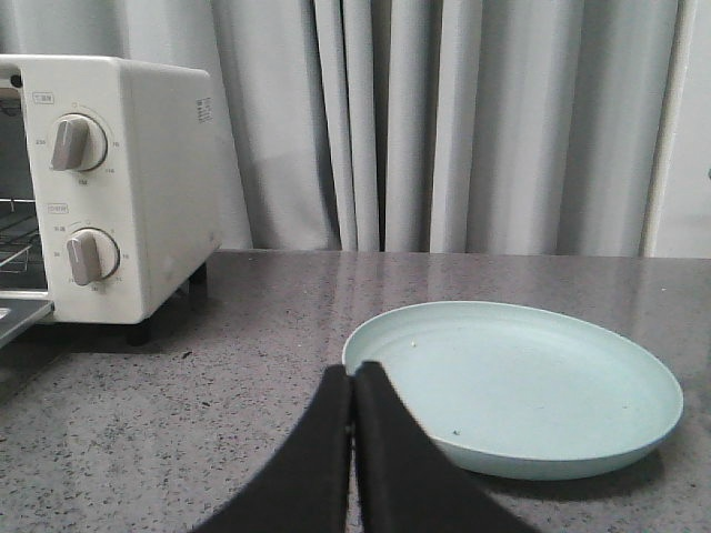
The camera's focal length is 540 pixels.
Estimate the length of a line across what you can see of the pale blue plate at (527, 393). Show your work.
Actual span ≈ 18.5 cm
Edges: (343, 360), (678, 421)
Span in pixels = √((678 − 343)² + (421 − 360)²) = 341 px
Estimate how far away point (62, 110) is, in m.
0.345
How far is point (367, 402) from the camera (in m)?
0.093
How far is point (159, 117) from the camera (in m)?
0.397
